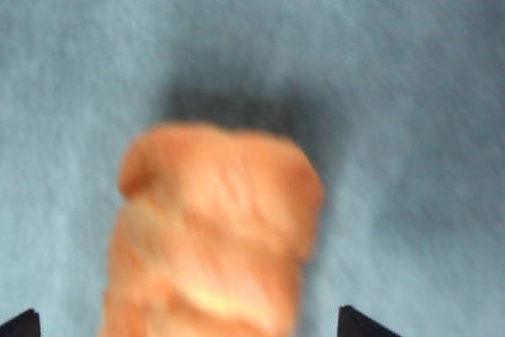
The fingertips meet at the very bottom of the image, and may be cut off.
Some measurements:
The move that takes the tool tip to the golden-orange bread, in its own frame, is 0.1 inches to the right, 0.4 inches up and 0.2 inches back.
